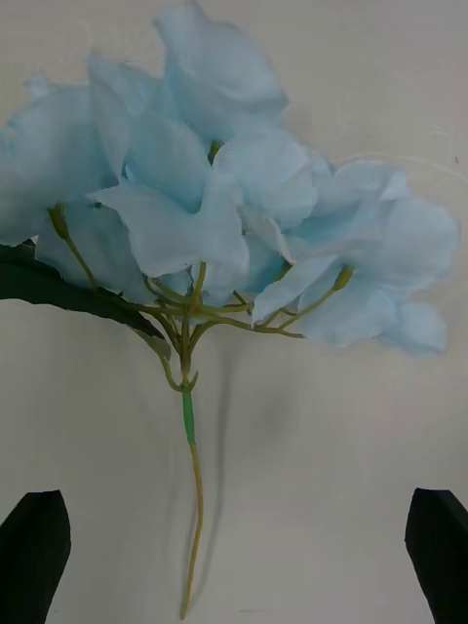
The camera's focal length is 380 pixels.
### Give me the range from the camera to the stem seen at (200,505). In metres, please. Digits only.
0.21

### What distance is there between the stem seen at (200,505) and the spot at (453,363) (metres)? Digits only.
0.15

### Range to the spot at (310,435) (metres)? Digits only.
0.19

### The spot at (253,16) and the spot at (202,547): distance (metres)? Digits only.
0.26

